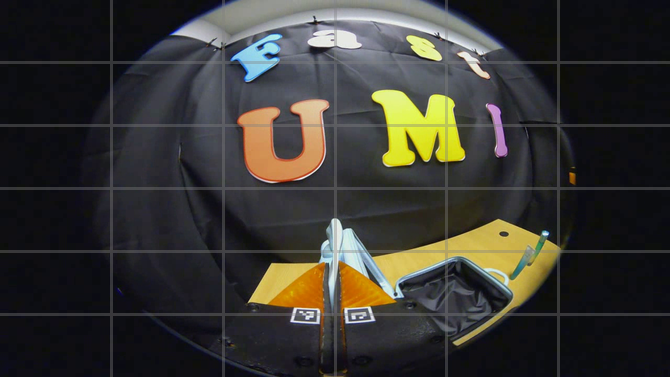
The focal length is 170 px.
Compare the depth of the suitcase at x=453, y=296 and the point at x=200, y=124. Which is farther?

The point at x=200, y=124 is deeper.

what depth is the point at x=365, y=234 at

The depth is 524 millimeters.

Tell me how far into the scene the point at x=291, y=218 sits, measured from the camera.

The depth is 513 millimeters.

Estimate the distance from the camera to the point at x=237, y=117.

The depth is 467 millimeters.

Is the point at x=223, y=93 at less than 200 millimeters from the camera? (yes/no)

no

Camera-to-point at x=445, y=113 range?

Approximately 451 millimeters.

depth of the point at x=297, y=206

About 507 millimeters from the camera.

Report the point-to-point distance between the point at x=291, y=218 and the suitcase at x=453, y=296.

roughly 530 millimeters

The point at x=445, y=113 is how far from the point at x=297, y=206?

Straight line: 648 millimeters.

